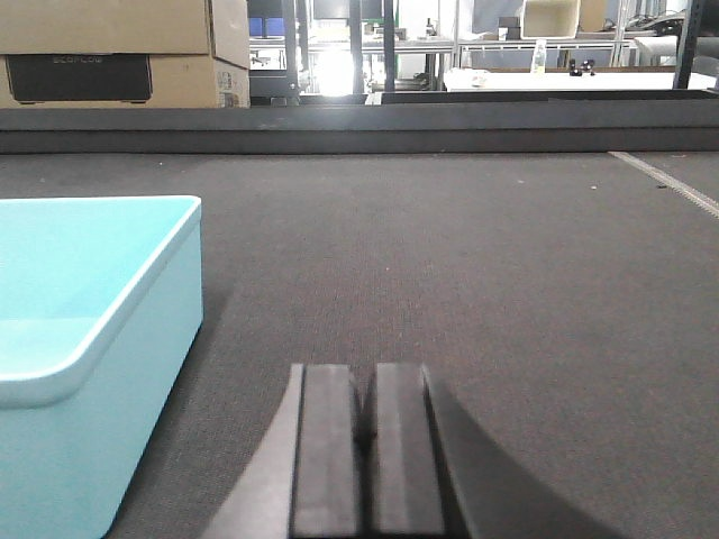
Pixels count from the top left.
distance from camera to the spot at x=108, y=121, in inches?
The camera is 37.7 in from the spot at x=108, y=121.
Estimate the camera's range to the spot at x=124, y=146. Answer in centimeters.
Approximately 97.4 cm.
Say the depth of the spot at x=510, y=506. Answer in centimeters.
The camera is 7.3 cm from the spot at x=510, y=506.
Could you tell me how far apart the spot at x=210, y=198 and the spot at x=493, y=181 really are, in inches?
15.5 in
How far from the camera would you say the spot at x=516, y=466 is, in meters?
It's 0.082 m away.
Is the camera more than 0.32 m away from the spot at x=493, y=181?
yep
